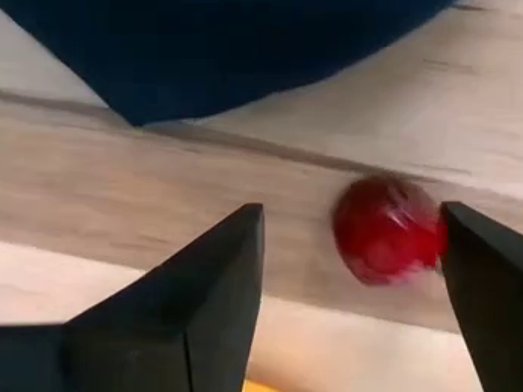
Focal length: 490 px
How wide is the red cherry, so I know how far to open the claw? A rough figure will do. approximately 23 millimeters
please estimate depth for the red cherry
A rough figure will do. approximately 101 millimeters
